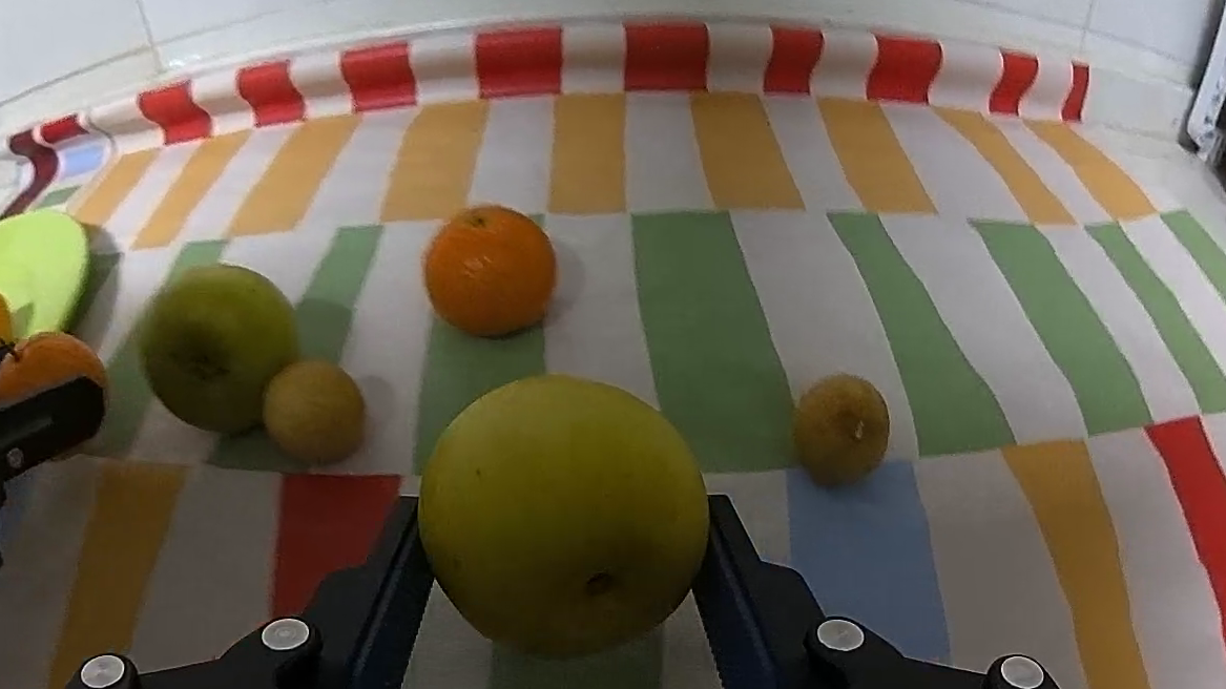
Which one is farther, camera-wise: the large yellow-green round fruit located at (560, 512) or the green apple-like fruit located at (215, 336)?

That's the green apple-like fruit.

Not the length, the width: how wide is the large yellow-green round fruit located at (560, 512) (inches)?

Somewhere near 1.7 in.

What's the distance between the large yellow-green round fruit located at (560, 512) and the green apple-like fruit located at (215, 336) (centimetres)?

About 11.7 cm, straight-line.

